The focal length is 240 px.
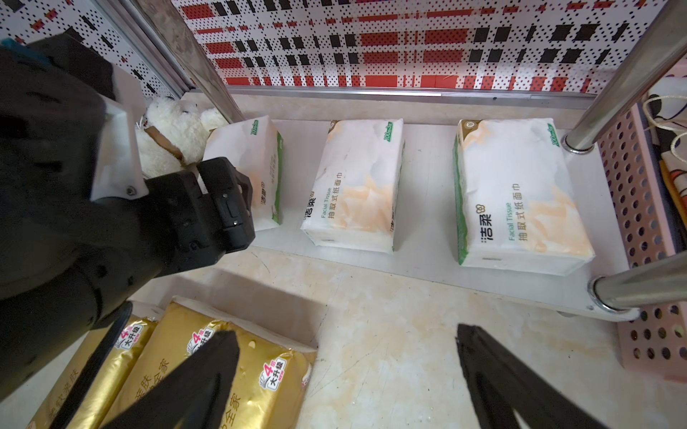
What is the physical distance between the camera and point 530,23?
36.9cm

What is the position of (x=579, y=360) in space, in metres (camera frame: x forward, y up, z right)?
(0.245, -0.143, 0.240)

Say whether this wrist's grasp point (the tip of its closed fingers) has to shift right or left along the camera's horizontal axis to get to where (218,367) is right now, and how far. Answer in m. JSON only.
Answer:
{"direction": "left", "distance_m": 0.045}

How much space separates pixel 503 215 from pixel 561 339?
168 mm

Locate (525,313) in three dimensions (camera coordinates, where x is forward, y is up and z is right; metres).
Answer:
(0.271, -0.107, 0.203)

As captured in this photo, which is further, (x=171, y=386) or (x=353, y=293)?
(x=353, y=293)

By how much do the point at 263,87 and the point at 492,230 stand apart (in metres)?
0.596

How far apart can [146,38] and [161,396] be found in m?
0.746

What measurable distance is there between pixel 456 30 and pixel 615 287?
403mm

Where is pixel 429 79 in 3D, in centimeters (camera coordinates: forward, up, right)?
(48.2, 24.7, 17.0)

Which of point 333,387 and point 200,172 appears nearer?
point 200,172

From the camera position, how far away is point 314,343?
300 mm

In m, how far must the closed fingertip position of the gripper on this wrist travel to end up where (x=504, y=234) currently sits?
0.166

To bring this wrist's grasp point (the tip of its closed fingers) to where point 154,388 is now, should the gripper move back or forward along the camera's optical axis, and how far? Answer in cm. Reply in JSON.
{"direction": "back", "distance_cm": 3.0}

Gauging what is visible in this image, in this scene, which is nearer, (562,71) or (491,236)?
(491,236)

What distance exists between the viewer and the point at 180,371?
7.1cm

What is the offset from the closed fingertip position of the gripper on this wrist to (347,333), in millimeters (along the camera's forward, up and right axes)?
(202, -90, 2)

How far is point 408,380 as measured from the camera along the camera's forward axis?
0.265 meters

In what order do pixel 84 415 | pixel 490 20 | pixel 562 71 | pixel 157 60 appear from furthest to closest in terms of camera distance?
pixel 157 60 > pixel 562 71 > pixel 490 20 > pixel 84 415

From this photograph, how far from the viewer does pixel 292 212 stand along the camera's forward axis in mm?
311

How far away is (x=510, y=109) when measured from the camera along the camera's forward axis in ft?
1.336

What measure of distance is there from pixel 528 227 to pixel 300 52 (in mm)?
513

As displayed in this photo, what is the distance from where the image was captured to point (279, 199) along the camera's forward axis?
1.047ft

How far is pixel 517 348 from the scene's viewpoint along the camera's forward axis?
259 millimetres

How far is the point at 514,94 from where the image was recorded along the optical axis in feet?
1.431

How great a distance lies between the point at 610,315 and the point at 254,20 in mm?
651

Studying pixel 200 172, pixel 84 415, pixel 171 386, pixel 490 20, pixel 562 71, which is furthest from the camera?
pixel 562 71
